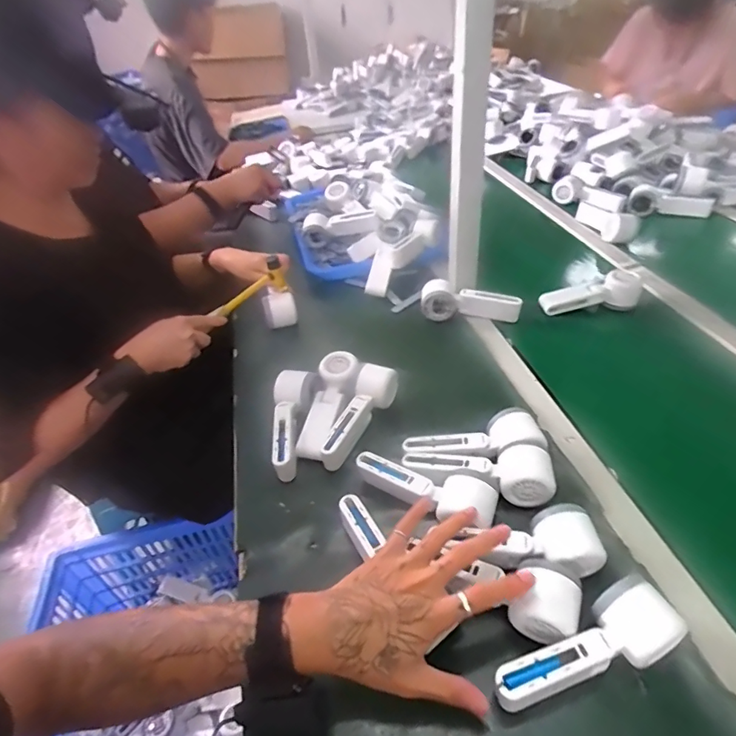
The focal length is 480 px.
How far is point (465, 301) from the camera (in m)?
0.819
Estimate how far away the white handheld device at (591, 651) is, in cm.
40.5
